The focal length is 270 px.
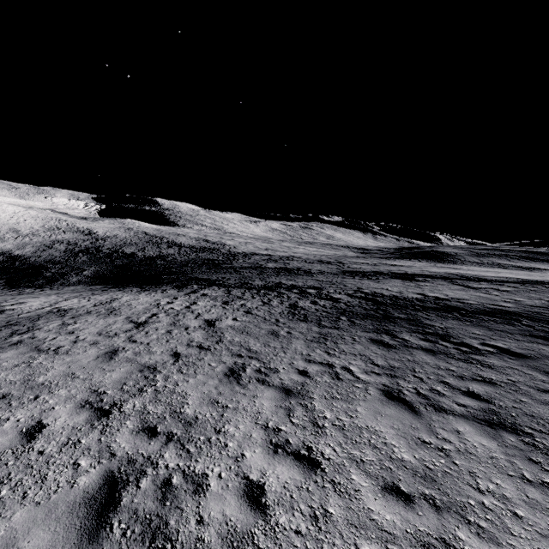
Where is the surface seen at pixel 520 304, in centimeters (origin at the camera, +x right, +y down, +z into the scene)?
(1430, 177, 1598)

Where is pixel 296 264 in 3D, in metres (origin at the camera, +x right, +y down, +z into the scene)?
(4.04, -1.82, 50.75)

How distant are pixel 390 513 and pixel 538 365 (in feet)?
25.9

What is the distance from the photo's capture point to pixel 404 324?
12.7m

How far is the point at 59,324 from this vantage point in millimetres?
12234

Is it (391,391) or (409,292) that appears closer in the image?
(391,391)

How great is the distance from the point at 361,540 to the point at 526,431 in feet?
14.6

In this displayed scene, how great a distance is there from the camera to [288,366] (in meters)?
8.17

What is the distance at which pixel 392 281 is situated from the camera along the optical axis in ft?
88.6

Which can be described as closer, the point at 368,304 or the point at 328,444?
the point at 328,444

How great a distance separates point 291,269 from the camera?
43.2 metres

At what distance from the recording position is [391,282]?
26422mm

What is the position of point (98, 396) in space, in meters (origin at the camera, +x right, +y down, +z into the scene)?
(-3.93, 2.72, 6.12)

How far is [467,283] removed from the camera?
2420 centimetres

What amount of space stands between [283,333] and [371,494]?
7903mm

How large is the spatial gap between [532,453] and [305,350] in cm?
592

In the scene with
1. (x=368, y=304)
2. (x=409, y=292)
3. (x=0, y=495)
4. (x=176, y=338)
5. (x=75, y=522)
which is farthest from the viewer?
(x=409, y=292)

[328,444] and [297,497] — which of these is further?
[328,444]

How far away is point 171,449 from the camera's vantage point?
15.0 ft

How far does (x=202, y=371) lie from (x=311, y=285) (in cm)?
2057

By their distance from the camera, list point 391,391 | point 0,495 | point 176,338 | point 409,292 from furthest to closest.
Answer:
point 409,292
point 176,338
point 391,391
point 0,495

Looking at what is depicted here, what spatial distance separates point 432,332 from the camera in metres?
11.5

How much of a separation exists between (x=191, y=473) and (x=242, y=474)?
29.4 inches
